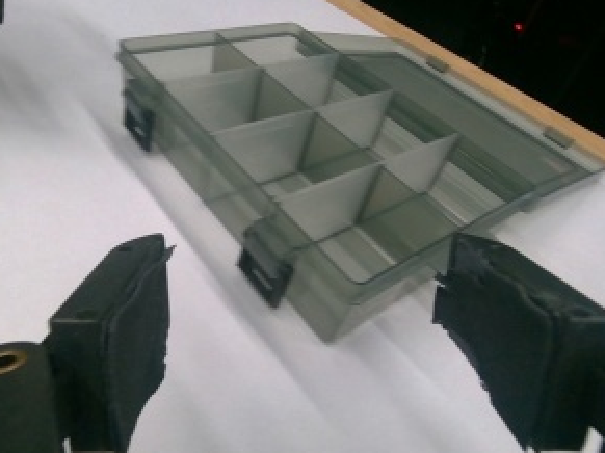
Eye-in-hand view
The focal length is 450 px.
distance from camera to the point at 246,84? Use mm. Leave out the unit. 257
What distance separates the point at 416,387 from the camera? Use mm. Leave out the unit. 182
Find the distance between the point at 42,152 and the camera. Use mm. Leave out the unit. 229
How much more remote from the camera is the point at 416,30 than the point at 348,223? Use mm. Leave out the unit. 1277
